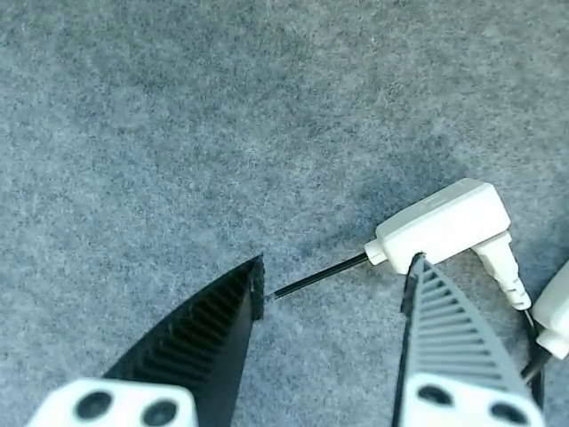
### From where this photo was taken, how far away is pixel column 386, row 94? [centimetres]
19.9

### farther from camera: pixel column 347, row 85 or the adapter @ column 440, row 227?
pixel column 347, row 85

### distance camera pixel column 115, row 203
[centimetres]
21.9

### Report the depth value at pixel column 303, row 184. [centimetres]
20.4

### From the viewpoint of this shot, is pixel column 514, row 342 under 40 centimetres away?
yes

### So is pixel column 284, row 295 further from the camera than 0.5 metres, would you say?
no

